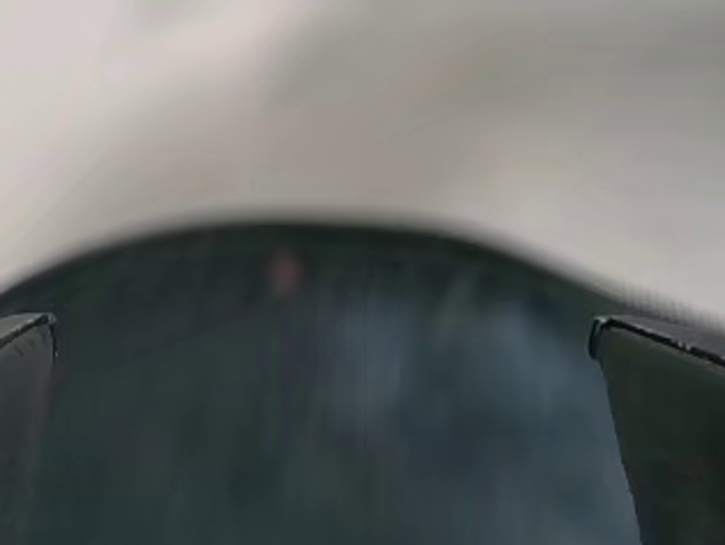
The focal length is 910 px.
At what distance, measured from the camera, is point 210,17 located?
30.4 cm

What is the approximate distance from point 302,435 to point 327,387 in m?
0.012

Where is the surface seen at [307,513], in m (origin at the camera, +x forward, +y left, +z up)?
(0.173, 0.011, -0.046)

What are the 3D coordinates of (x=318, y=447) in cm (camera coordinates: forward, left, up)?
(18.2, 0.9, -3.5)

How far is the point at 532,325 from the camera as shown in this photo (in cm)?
19.6

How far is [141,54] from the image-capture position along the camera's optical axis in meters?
0.293

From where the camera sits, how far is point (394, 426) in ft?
0.601

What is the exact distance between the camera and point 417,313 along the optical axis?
0.654 ft

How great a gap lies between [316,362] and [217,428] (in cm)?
2.5

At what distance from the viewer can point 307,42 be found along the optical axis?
288 millimetres

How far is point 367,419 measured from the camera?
0.185 metres

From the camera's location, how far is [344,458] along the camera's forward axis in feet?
0.589

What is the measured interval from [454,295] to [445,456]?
39 mm

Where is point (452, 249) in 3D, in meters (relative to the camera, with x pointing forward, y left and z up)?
(0.210, -0.020, 0.005)

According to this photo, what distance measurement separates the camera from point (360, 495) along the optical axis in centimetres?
17.4
